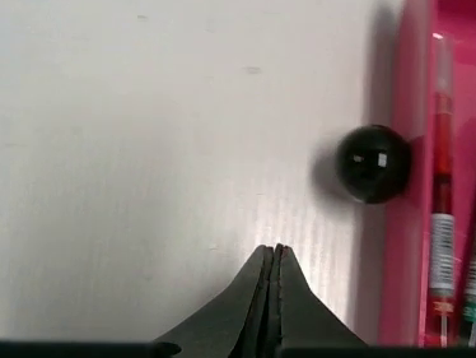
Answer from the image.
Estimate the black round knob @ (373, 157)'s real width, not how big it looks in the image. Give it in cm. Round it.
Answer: 3 cm
